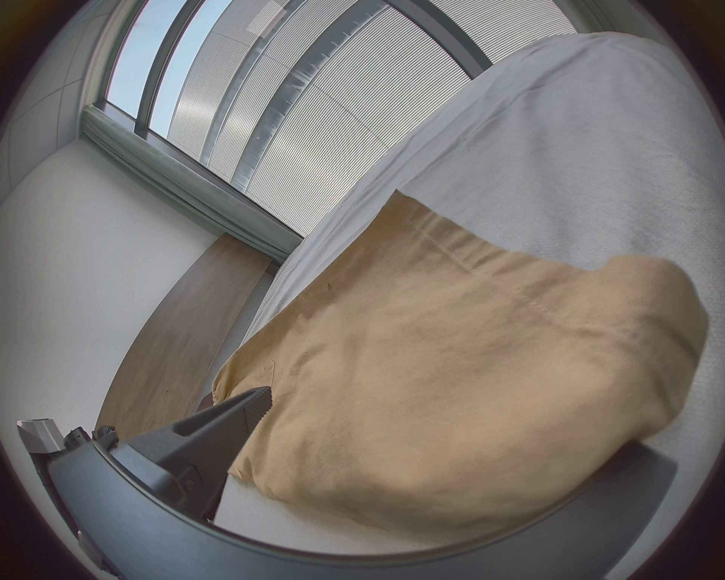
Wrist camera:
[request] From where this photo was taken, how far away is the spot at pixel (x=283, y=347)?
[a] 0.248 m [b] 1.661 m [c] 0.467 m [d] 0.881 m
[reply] a
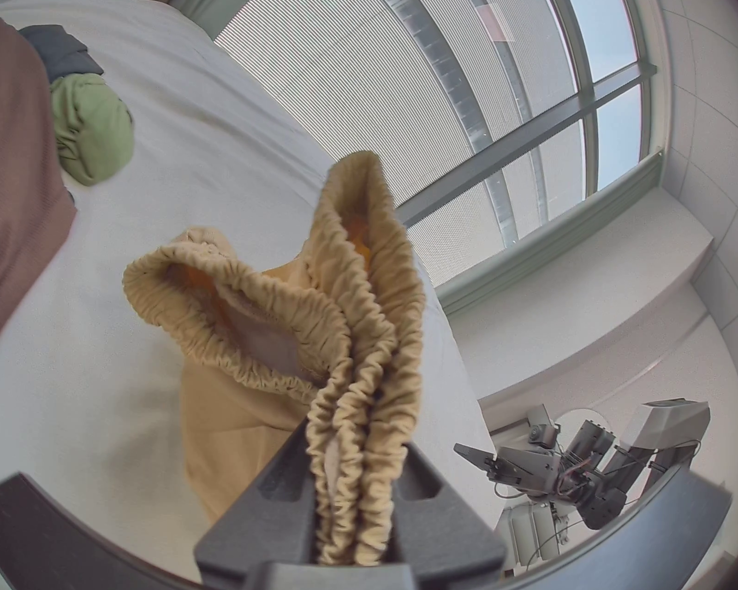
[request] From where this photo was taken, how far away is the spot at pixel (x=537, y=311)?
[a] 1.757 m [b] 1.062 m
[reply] a
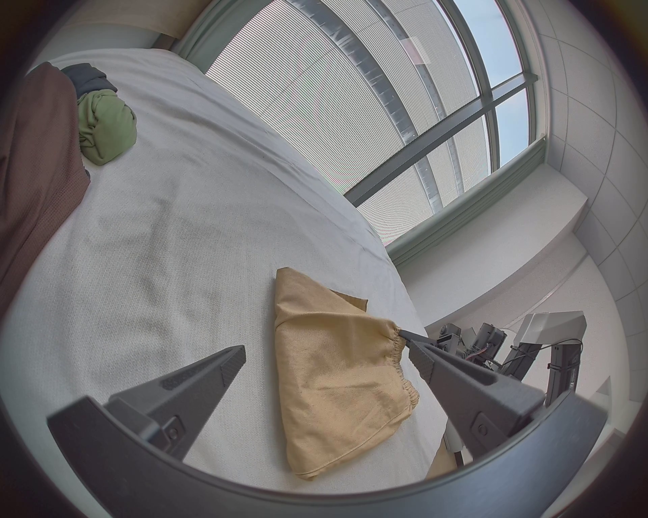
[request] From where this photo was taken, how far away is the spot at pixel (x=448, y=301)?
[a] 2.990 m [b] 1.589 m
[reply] b
